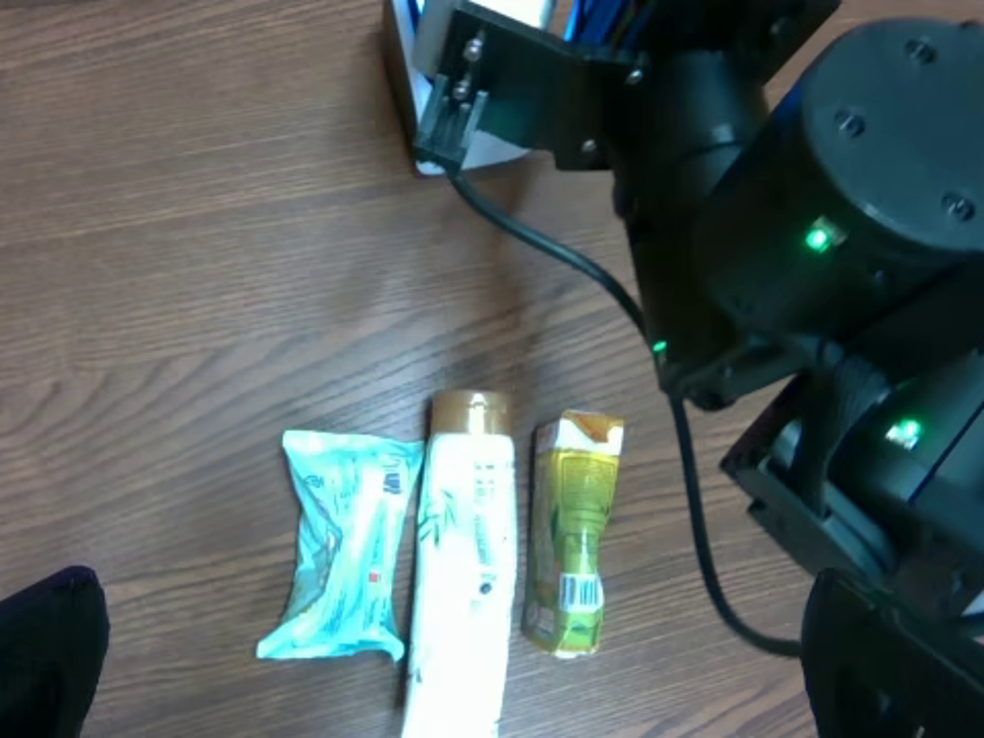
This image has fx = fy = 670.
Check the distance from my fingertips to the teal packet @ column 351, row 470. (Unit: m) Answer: The gap is 0.295 metres.
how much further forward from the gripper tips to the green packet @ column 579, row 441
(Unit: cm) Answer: About 25.1 centimetres, forward only.
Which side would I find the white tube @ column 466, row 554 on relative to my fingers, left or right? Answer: The answer is right.
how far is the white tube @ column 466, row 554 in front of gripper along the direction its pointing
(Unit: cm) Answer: 21.7 centimetres along the approach axis.
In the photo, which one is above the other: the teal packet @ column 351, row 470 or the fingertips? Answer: The teal packet @ column 351, row 470 appears above the fingertips in the photo.
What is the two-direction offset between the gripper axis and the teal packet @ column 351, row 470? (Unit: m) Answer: You'd move 0.053 metres left and 0.148 metres down.
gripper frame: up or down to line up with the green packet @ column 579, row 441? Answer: Move the gripper down.
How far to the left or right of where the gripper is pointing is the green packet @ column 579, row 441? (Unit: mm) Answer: 77 millimetres right, approximately.
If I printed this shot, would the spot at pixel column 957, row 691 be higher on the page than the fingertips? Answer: No.
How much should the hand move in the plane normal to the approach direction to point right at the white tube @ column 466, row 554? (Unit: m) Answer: You'd move 0.012 metres right and 0.182 metres down.
